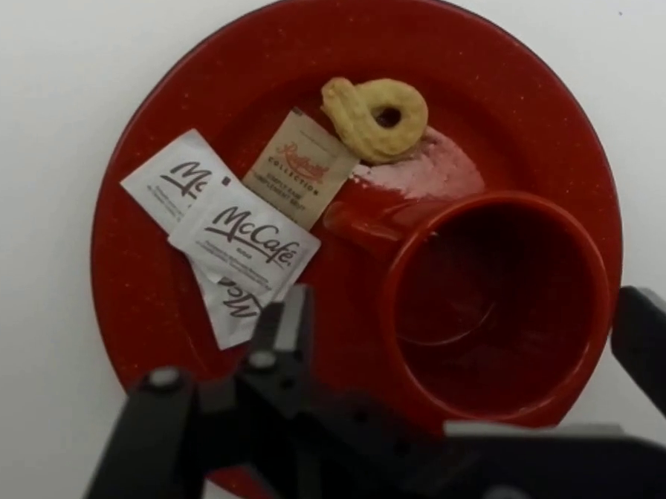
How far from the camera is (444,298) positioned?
286mm

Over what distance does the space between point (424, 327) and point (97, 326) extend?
0.165 meters

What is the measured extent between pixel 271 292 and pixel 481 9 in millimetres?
182

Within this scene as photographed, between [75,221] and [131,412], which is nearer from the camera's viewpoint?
[131,412]

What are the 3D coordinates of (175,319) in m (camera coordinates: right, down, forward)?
(-0.076, 0.034, 0.266)

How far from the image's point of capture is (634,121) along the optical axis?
292mm

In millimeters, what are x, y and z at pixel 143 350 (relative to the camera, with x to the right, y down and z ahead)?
(-89, 47, 261)

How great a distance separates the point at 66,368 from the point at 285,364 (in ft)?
0.674

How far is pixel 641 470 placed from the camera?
0.286ft

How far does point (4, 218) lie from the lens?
10.48 inches

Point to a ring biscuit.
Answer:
(353, 121)

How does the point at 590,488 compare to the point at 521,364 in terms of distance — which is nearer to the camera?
the point at 590,488

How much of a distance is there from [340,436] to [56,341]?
23.2 cm

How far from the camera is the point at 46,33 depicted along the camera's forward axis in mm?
259

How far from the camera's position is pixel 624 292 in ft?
0.501

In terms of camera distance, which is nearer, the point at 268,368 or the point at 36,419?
the point at 268,368

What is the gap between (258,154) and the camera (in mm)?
270

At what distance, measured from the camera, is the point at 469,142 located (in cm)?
28.0
